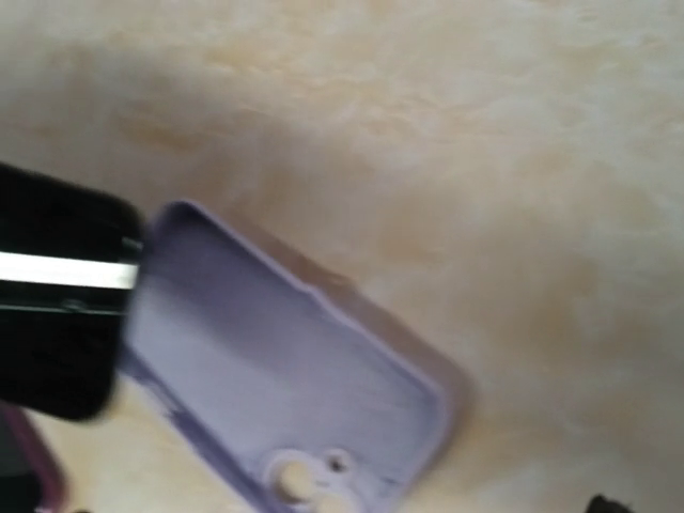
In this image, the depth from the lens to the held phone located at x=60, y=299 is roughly 0.146 m.
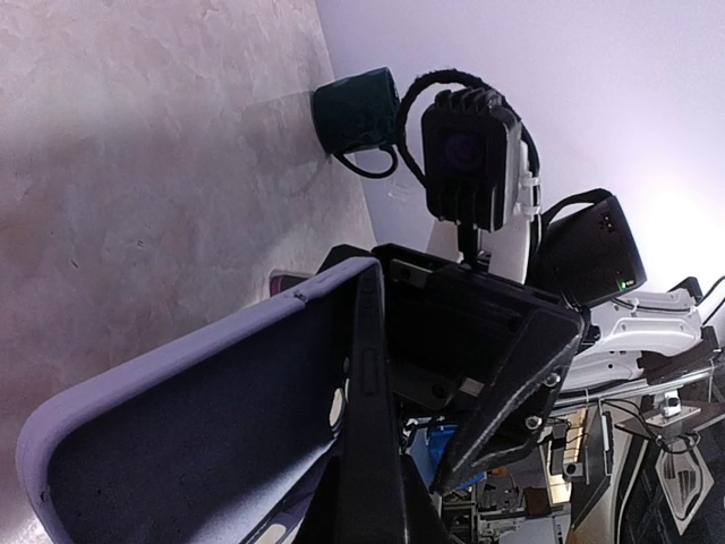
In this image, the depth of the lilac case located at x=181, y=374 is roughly 0.079 m.
